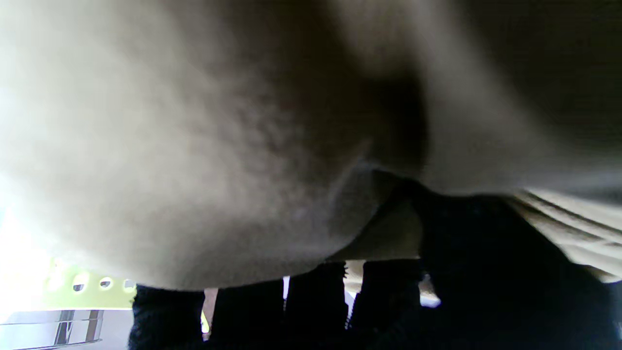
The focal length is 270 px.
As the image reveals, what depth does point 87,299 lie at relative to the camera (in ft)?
0.704

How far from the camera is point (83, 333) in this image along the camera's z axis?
1.322 ft

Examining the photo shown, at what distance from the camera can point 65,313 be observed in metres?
0.398

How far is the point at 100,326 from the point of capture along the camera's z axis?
417 mm

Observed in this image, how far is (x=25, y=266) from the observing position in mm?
216

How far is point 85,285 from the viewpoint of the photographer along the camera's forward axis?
218 mm

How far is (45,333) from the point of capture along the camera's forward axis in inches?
14.92
